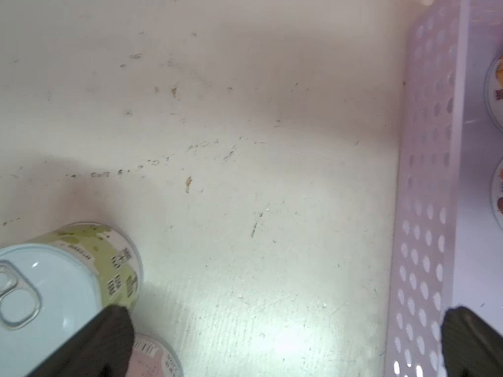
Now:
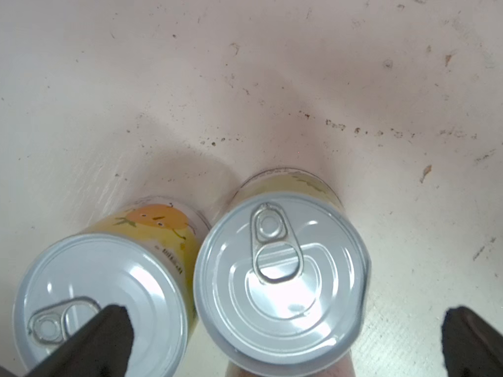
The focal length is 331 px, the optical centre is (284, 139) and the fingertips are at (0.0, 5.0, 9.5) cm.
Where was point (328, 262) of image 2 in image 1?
[61, 290]
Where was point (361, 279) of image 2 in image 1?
[98, 293]
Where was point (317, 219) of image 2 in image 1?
[40, 260]
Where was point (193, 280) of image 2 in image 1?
out of view
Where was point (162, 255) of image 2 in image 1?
out of view
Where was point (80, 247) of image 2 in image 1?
out of view
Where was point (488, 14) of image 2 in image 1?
[193, 48]
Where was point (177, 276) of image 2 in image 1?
out of view
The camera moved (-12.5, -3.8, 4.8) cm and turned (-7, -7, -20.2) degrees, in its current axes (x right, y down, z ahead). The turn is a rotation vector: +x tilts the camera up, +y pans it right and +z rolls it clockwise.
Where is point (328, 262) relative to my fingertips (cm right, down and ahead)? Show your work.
In image 1: (61, 290)
Lens distortion: small
Without the rotation = (61, 290) rotated by (7, 7, 20.2) degrees = (94, 166)
Parallax in x = 94 - 328 = -234 px
Pixels from centre = 94 - 284 = -190 px
Depth = (focal length * move right - pixels from centre * move ahead) / parallax = (331 * (-12.5) - (-190) * 4.8) / (-234) = (-4137.5 - (-912)) / (-234) = -3225.5 / (-234) = 13.8 cm
Right of the camera: about 1.8 cm
Down from the camera: about 4.8 cm
From the fingertips = (right, down, depth) - fingertips = (1.8, 4.8, 13.8) - (0.0, 5.0, 9.5) = (1.8, -0.2, 4.3) cm
Between the fingers? no
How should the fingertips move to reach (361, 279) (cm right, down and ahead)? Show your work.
In image 1: (98, 293)
Lens distortion: small
Without the rotation = (98, 293) rotated by (7, 7, 20.2) degrees = (122, 180)
Parallax in x = 122 - 361 = -239 px
Pixels from centre = 122 - 284 = -162 px
Depth = (focal length * move right - pixels from centre * move ahead) / parallax = (331 * (-12.5) - (-162) * 4.8) / (-239) = (-4137.5 - (-777.6)) / (-239) = -3359.9 / (-239) = 14.1 cm
Right of the camera: about 3.3 cm
Down from the camera: about 5.6 cm
From the fingertips = (right, down, depth) - fingertips = (3.3, 5.6, 14.1) - (0.0, 5.0, 9.5) = (3.3, 0.6, 4.6) cm
Between the fingers? no
